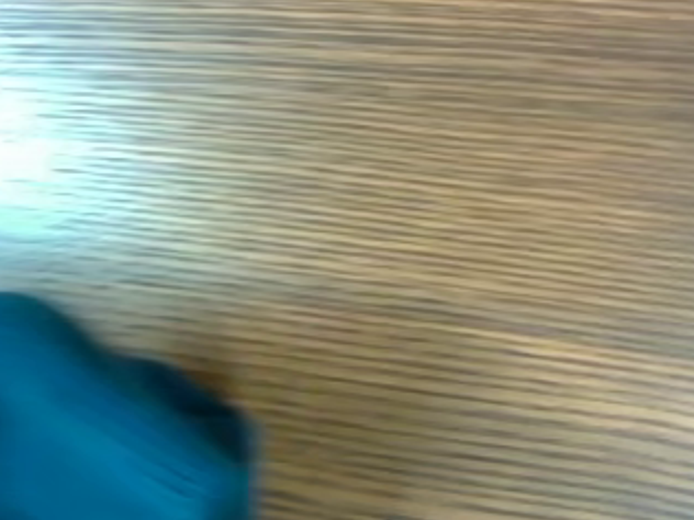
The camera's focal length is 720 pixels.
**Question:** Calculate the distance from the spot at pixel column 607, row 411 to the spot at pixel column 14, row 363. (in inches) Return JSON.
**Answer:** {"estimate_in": 5.5}

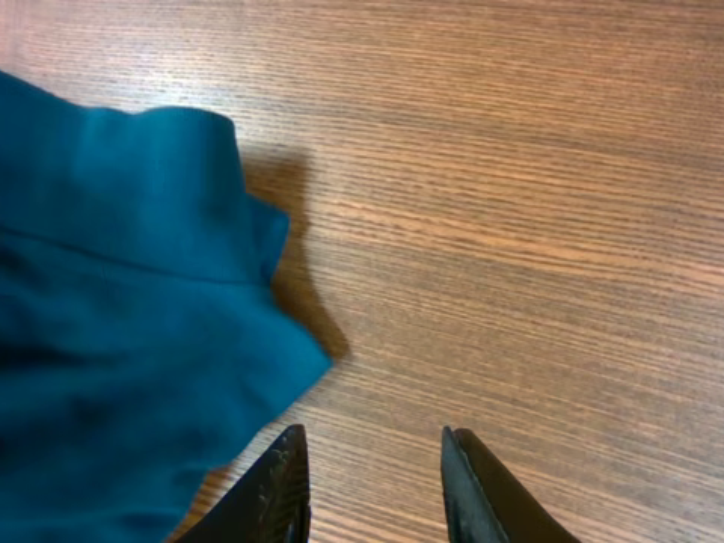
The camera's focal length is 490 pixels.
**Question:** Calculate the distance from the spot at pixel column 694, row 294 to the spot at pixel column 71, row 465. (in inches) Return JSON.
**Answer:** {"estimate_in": 11.3}

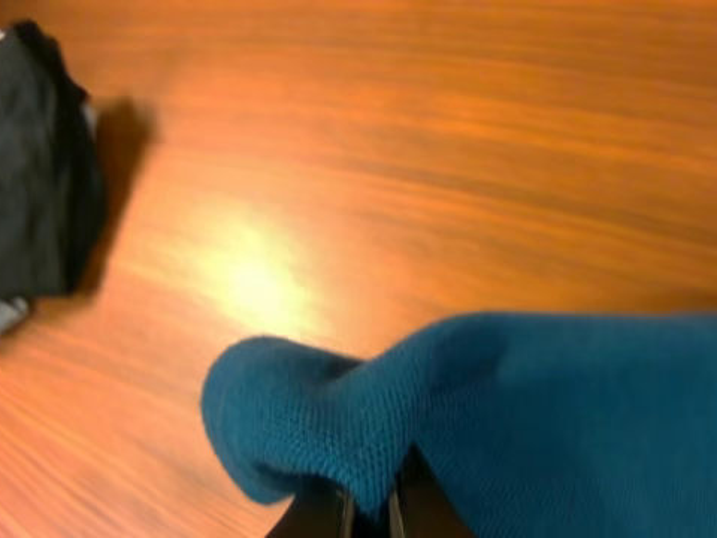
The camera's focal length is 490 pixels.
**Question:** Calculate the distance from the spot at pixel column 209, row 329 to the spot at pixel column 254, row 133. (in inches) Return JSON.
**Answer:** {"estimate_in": 7.6}

